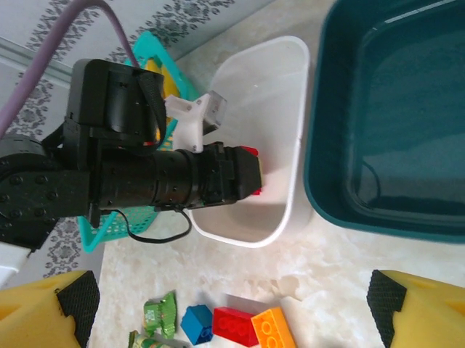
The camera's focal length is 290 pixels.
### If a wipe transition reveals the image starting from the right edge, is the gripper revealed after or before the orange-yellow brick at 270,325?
After.

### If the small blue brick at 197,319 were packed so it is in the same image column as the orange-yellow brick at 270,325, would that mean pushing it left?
No.

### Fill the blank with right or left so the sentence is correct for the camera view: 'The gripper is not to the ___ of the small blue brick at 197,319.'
Left.

